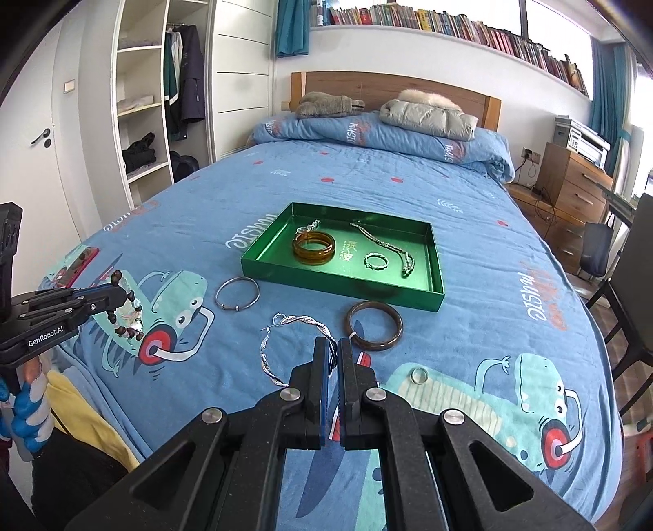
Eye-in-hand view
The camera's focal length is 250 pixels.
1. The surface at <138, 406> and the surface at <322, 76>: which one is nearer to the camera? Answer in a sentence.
Of the surface at <138, 406> and the surface at <322, 76>, the one in front from the camera's view is the surface at <138, 406>.
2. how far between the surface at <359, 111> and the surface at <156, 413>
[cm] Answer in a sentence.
The actual distance between the surface at <359, 111> and the surface at <156, 413> is close to 163 cm.
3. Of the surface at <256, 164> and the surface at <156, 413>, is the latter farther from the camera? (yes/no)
no
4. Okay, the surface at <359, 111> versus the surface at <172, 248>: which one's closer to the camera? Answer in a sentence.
Looking at the surface at <359, 111> and the surface at <172, 248>, the camera sits closer to the surface at <172, 248>.
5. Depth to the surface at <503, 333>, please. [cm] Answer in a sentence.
Seen from the camera, the surface at <503, 333> lies at a depth of 31 cm.
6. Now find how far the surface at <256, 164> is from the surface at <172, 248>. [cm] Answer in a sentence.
The surface at <172, 248> and the surface at <256, 164> sit about 61 cm from each other.
